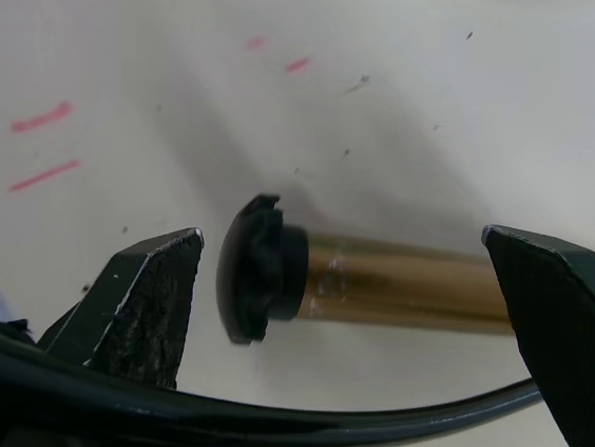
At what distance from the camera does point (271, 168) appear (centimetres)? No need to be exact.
17

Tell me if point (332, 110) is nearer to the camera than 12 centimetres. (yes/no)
no

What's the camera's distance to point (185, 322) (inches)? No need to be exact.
4

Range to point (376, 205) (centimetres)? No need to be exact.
18

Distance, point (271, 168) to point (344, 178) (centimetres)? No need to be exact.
3

